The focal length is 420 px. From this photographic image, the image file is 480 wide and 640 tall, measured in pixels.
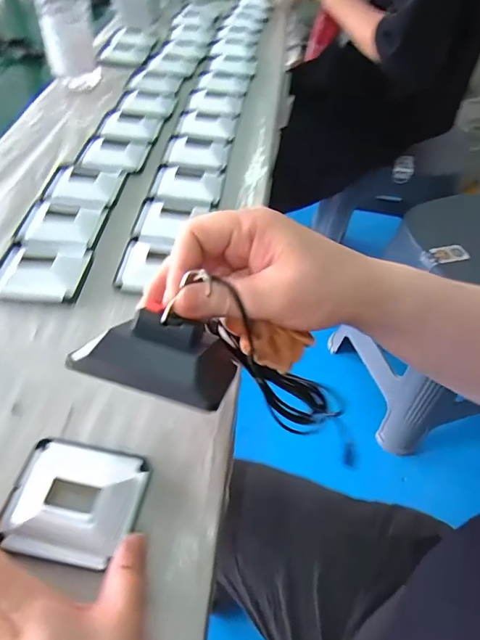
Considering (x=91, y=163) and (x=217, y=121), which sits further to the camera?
(x=217, y=121)

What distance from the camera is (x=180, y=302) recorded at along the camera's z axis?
0.214 meters

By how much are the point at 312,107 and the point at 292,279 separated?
4.558 ft

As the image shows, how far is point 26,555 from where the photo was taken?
0.808 ft

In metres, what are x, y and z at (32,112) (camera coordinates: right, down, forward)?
(-0.277, -0.277, 0.567)

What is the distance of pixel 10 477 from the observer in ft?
0.897

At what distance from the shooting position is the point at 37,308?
1.187 feet

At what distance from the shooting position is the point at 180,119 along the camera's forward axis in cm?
58.1

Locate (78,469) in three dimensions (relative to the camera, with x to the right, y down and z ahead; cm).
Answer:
(-10.5, 9.7, 27.7)

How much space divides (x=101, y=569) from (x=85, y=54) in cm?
65.0

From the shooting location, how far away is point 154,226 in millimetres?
425

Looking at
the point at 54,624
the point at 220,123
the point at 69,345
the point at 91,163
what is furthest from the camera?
the point at 220,123

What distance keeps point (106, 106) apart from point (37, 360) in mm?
432

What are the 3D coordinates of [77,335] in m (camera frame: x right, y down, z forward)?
(-0.134, 0.013, 0.350)

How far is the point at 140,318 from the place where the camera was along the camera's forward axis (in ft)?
0.697

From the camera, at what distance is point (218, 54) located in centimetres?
70.6

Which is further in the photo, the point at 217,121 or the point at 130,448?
the point at 217,121

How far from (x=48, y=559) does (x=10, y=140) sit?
47.8 cm

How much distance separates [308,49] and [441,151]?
104.8 centimetres

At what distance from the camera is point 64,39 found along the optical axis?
570mm

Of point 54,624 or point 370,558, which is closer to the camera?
point 54,624

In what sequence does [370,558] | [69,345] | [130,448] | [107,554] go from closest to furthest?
[107,554] → [130,448] → [69,345] → [370,558]

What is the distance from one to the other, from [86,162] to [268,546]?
0.462 meters
